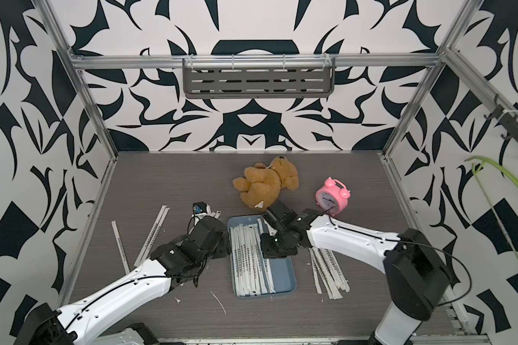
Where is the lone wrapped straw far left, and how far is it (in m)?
(115, 227), 1.002 m
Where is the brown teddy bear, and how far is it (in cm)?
(260, 185), 97.6 cm
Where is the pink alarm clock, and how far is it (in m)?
(332, 199), 0.993 m
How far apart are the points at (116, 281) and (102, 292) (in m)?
0.032
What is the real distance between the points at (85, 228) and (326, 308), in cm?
86.8
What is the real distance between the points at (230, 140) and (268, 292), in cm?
64.0
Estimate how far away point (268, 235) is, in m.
0.812
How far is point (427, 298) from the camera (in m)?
0.467
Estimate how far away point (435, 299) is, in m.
0.472
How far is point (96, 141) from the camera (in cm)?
116.4
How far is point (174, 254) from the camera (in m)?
0.585
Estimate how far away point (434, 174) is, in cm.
100.2
